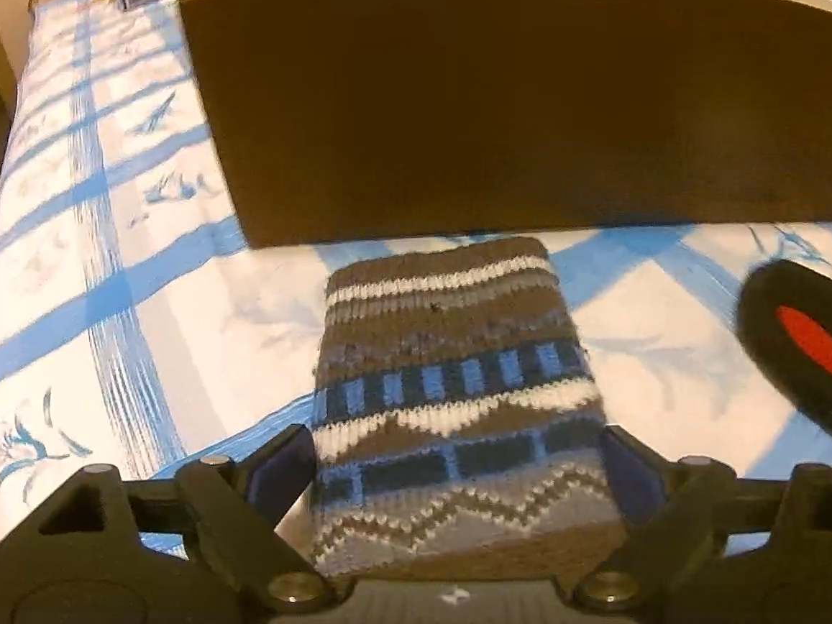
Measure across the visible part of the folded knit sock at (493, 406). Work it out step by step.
True size ≈ 8.3 cm
Endpoints: (313, 405), (603, 407)
Size in pixels = sqrt((603 - 313)^2 + (407 - 405)^2) = 290 px
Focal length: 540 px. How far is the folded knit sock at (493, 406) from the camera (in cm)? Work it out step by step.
Distance from the camera = focal length * true size / size in pixels = 540 * 8.3 / 290 = 15.5 cm
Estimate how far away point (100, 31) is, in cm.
53.3
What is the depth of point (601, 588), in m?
0.058
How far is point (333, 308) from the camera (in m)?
0.179
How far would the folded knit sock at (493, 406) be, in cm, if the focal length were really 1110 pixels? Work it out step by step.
Distance from the camera = focal length * true size / size in pixels = 1110 * 8.3 / 290 = 31.8 cm
